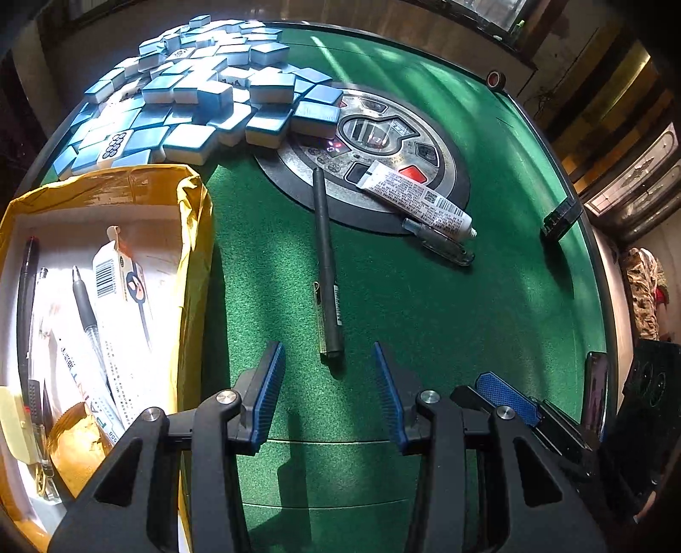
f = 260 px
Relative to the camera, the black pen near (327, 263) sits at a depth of 6.5 inches.
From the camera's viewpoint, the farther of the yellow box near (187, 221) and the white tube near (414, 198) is the white tube.
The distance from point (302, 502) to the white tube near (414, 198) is 9.2 inches.
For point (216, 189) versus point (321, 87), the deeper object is point (321, 87).
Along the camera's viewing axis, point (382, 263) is 7.2 inches out.
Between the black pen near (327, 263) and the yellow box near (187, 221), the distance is 3.5 inches.
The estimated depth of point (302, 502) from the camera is 4.6 inches.
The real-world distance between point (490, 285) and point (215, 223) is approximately 8.9 inches.
